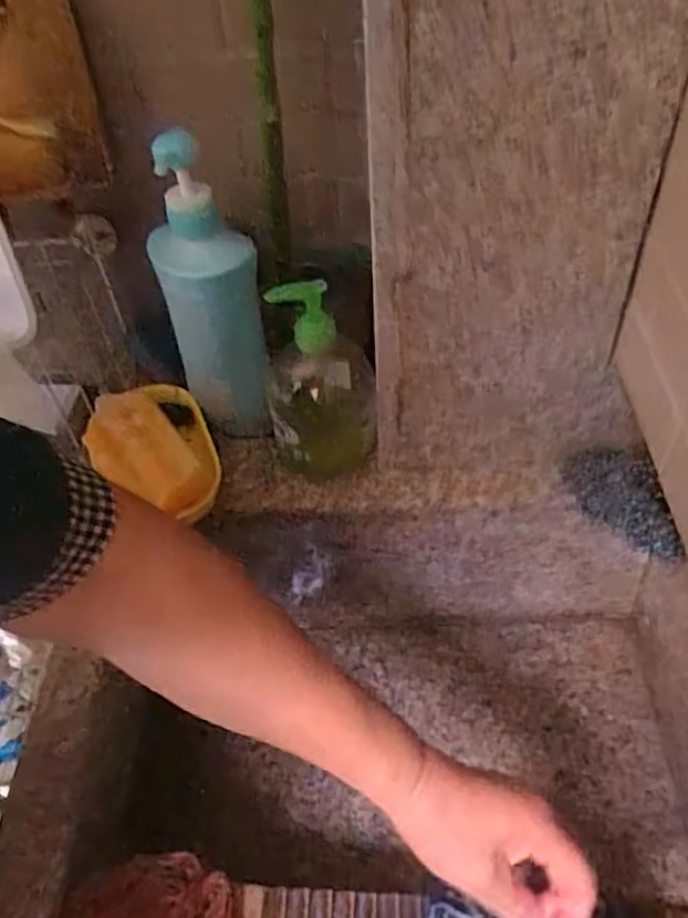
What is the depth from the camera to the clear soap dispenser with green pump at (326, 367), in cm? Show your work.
Edge pixels: (316, 279), (327, 479)
Real span parallel to the image plane: about 15.6 cm
Span in pixels = sqrt((327 - 316)^2 + (479 - 279)^2) = 200 px
Focal length: about 730 px
Depth = focal length * real span / span in pixels = 730 * 15.6 / 200 = 56.9 cm
